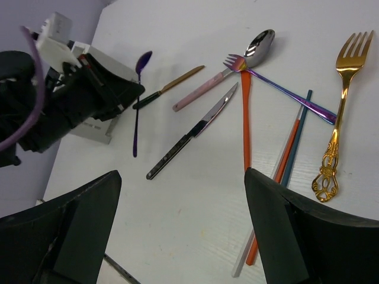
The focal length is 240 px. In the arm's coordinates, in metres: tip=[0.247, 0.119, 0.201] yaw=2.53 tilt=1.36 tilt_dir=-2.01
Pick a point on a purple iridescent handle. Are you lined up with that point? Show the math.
Purple iridescent handle: at (290, 94)
Where the gripper would land if lowered straight down: (283, 206)
Gap right in the picture ≈ 0.037 m
Gap up in the picture ≈ 0.136 m
Picture right, in the arm's axes = (cos(yaw), sin(yaw)) = (cos(2.53), sin(2.53)) = (-0.819, 0.574)
Picture up, in the arm's axes = (-sin(yaw), cos(yaw)) = (-0.574, -0.819)
Move = gap right × picture right + gap up × picture up = 0.037 × (-0.819, 0.574) + 0.136 × (-0.574, -0.819) = (-0.108, -0.090) m
Goal = tip + move = (0.247, 0.119) + (-0.108, -0.090) = (0.139, 0.029) m
Distance to move = √((-0.108)² + (-0.090)²) = 0.141 m
Lined up (within 0.02 m)? 0.141 ≥ 0.02, so no
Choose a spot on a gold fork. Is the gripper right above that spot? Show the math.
Gold fork: at (340, 112)
Where the gripper would land if lowered straight down: (283, 206)
Gap right in the picture ≈ 0.083 m
Gap up in the picture ≈ 0.087 m
Picture right, in the arm's axes = (cos(yaw), sin(yaw)) = (cos(2.53), sin(2.53)) = (-0.819, 0.574)
Picture up, in the arm's axes = (-sin(yaw), cos(yaw)) = (-0.574, -0.819)
Move = gap right × picture right + gap up × picture up = 0.083 × (-0.819, 0.574) + 0.087 × (-0.574, -0.819) = (-0.118, -0.024) m
Goal = tip + move = (0.247, 0.119) + (-0.118, -0.024) = (0.129, 0.095) m
Distance to move = √((-0.118)² + (-0.024)²) = 0.120 m
Lined up (within 0.02 m)? 0.120 ≥ 0.02, so no
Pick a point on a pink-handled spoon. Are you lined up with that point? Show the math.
Pink-handled spoon: at (198, 94)
Where the gripper would land if lowered straight down: (283, 206)
Gap right in the picture ≈ -0.106 m
Gap up in the picture ≈ 0.199 m
Picture right, in the arm's axes = (cos(yaw), sin(yaw)) = (cos(2.53), sin(2.53)) = (-0.819, 0.574)
Picture up, in the arm's axes = (-sin(yaw), cos(yaw)) = (-0.574, -0.819)
Move = gap right × picture right + gap up × picture up = -0.106 × (-0.819, 0.574) + 0.199 × (-0.574, -0.819) = (-0.027, -0.224) m
Goal = tip + move = (0.247, 0.119) + (-0.027, -0.224) = (0.220, -0.105) m
Distance to move = √((-0.027)² + (-0.224)²) = 0.226 m
Lined up (within 0.02 m)? 0.226 ≥ 0.02, so no
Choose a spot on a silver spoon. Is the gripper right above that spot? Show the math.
Silver spoon: at (260, 43)
Where the gripper would land if lowered straight down: (283, 206)
Gap right in the picture ≈ 0.020 m (measured parallel to the ground, though from here the point appears left of the landing spot)
Gap up in the picture ≈ 0.215 m
Picture right, in the arm's axes = (cos(yaw), sin(yaw)) = (cos(2.53), sin(2.53)) = (-0.819, 0.574)
Picture up, in the arm's axes = (-sin(yaw), cos(yaw)) = (-0.574, -0.819)
Move = gap right × picture right + gap up × picture up = 0.020 × (-0.819, 0.574) + 0.215 × (-0.574, -0.819) = (-0.140, -0.165) m
Goal = tip + move = (0.247, 0.119) + (-0.140, -0.165) = (0.107, -0.046) m
Distance to move = √((-0.140)² + (-0.165)²) = 0.216 m
Lined up (within 0.02 m)? 0.216 ≥ 0.02, so no
